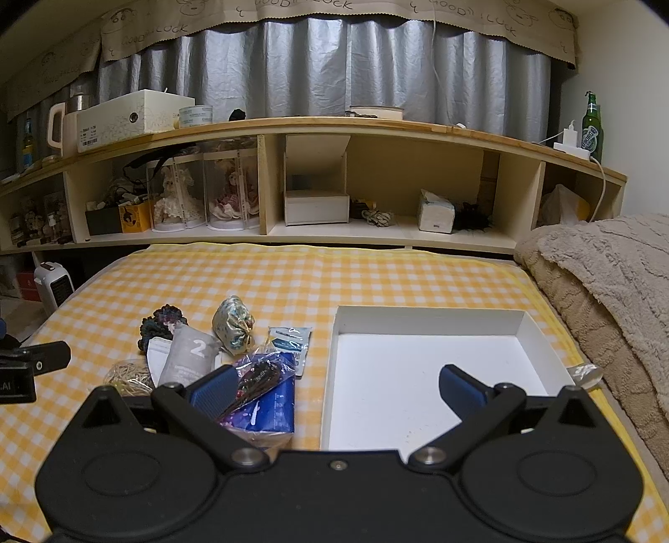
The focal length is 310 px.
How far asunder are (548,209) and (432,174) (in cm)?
40.2

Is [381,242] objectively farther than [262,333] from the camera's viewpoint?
Yes

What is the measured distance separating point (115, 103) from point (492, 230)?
44.10 inches

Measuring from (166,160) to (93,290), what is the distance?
1.312ft

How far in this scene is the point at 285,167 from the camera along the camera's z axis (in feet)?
2.524

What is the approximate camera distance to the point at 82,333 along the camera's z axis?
404mm

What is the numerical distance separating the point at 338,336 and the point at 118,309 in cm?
42.2

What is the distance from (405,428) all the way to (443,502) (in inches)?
12.48

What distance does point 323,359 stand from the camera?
43.7cm

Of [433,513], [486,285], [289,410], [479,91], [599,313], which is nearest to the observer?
[433,513]

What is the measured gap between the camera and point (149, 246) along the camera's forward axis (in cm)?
76.9

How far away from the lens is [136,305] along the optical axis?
49.6cm

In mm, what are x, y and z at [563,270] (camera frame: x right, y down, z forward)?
(455, -41, 519)

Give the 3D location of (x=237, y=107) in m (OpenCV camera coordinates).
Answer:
(-0.346, -0.605, 0.863)

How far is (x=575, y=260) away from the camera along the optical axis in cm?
47.5

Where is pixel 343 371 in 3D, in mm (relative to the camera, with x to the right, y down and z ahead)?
(2, 111, 414)

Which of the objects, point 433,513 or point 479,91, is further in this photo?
point 479,91

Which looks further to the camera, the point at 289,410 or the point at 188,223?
the point at 188,223

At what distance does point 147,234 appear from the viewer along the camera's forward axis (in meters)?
0.777

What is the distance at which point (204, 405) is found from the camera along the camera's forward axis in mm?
97

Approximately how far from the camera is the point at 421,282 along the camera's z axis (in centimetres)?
61.2

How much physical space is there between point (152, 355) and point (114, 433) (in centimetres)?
35.3

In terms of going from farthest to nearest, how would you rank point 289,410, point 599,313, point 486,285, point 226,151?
point 226,151 > point 486,285 > point 599,313 > point 289,410
